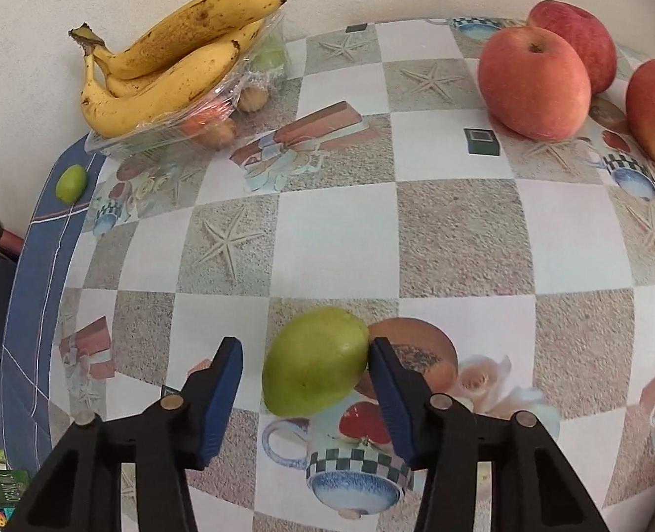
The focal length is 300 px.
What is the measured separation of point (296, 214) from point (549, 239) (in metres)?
0.139

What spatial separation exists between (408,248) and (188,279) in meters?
0.133

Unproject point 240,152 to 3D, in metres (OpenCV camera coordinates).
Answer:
(-0.062, -0.083, 0.203)

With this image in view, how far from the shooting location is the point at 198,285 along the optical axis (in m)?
0.174

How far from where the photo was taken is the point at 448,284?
13.5 cm

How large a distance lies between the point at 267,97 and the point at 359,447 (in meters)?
0.242

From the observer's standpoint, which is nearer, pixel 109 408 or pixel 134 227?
pixel 109 408

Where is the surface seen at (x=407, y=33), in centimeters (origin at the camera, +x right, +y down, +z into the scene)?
(7.6, -20.4, 20.2)

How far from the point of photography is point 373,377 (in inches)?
4.28

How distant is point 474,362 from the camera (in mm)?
122

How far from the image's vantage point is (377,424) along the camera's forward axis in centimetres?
12.7

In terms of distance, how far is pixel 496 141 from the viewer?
0.150 meters

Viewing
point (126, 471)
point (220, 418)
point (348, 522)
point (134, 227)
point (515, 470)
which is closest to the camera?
point (515, 470)

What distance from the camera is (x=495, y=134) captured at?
0.152 metres

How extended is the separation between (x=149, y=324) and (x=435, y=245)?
0.183m

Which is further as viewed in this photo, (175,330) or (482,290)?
(175,330)

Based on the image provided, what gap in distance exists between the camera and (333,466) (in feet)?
0.410

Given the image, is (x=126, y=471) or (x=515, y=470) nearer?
(x=515, y=470)

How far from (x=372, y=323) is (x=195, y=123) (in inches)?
6.23

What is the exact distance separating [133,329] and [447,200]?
8.61 inches

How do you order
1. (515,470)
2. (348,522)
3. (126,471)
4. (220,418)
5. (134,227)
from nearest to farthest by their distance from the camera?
1. (515,470)
2. (220,418)
3. (348,522)
4. (126,471)
5. (134,227)

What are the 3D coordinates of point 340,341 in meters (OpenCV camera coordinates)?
(0.005, 0.028, 0.111)

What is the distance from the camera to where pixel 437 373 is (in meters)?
0.126
